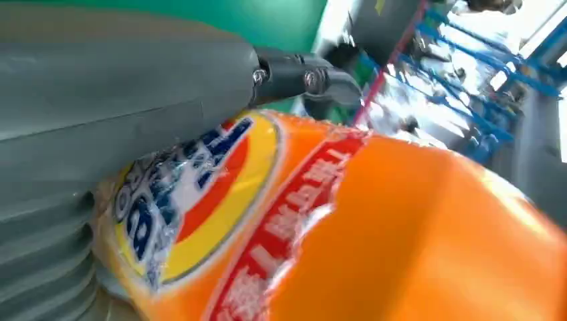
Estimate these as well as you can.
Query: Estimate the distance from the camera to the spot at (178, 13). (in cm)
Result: The image puts the spot at (178, 13) at a depth of 36.1 centimeters.
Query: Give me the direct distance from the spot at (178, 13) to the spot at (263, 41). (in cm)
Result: Taking depth into account, the spot at (178, 13) and the spot at (263, 41) are 25.1 centimeters apart.
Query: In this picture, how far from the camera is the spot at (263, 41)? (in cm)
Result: The spot at (263, 41) is at a depth of 58.8 centimeters.
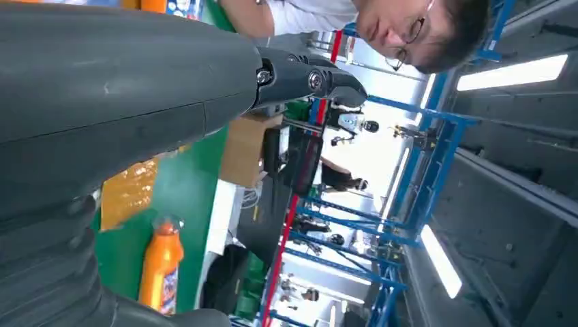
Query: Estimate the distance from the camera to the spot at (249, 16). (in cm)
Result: The image puts the spot at (249, 16) at a depth of 68.3 centimeters.
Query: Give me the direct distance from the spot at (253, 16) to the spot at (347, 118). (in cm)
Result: Taking depth into account, the spot at (253, 16) and the spot at (347, 118) are 357.4 centimeters apart.
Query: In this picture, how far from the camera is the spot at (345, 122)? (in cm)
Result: The spot at (345, 122) is at a depth of 414.3 centimeters.
